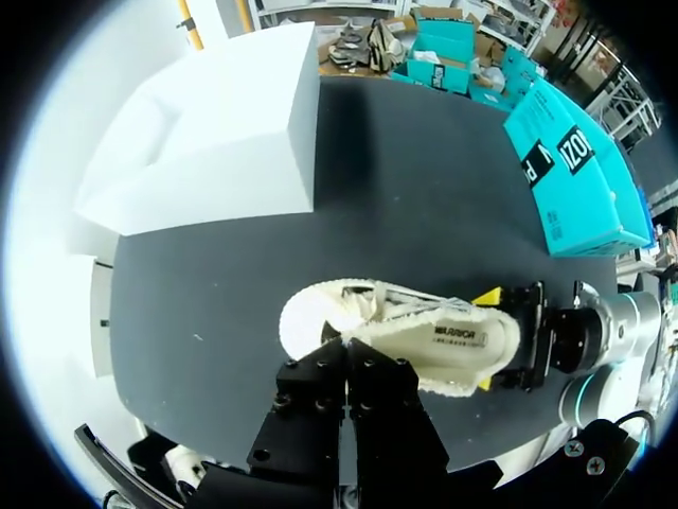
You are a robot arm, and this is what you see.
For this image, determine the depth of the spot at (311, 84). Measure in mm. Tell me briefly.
Its depth is about 229 mm.
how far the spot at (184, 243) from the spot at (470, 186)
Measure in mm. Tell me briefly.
Looks like 427 mm.
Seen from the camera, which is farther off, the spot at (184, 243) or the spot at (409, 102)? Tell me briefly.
The spot at (409, 102), I'd say.
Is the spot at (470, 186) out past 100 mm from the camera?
yes
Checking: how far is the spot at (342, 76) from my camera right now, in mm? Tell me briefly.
Estimated at 339 mm.
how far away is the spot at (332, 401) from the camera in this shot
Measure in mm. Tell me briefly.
Somewhere near 68 mm.
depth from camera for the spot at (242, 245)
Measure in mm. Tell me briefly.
That's 262 mm.
